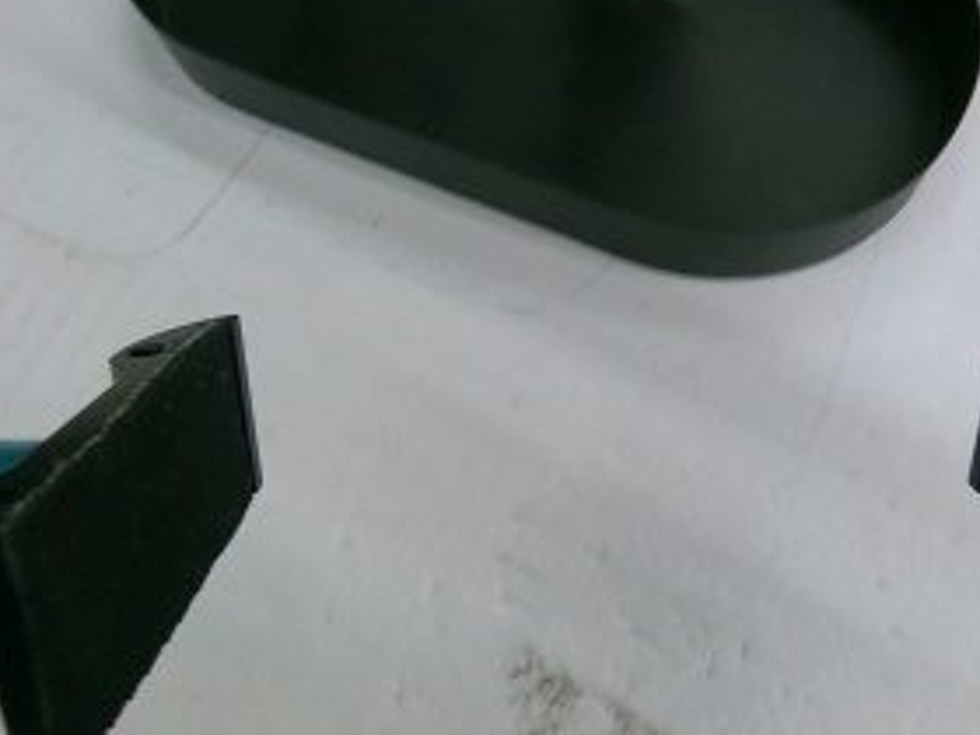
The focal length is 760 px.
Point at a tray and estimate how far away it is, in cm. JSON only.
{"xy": [768, 239], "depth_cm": 20.7}
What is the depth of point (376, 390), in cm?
22.3
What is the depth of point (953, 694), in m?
0.184
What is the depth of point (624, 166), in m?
0.248
